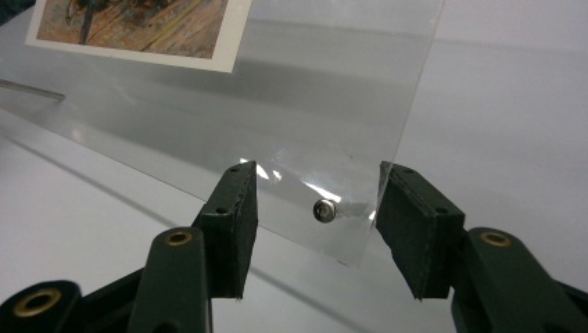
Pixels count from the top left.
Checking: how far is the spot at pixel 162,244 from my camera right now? ~66 millimetres
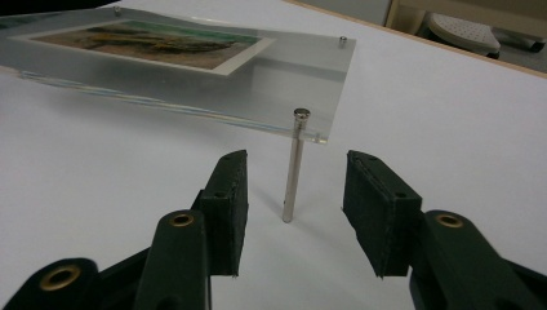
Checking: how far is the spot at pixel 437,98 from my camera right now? ~252 millimetres
